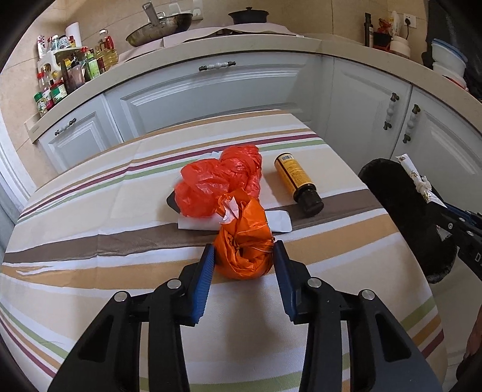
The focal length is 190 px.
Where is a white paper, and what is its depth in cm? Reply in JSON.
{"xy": [280, 222], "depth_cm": 15.4}
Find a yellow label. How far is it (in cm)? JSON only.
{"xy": [296, 181], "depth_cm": 16.1}
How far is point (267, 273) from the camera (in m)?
0.13
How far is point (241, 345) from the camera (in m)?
0.09
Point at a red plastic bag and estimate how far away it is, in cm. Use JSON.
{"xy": [219, 177], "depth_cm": 13.4}
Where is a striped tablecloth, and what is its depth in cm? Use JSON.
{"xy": [90, 211], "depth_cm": 18.7}
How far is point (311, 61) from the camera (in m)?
0.52
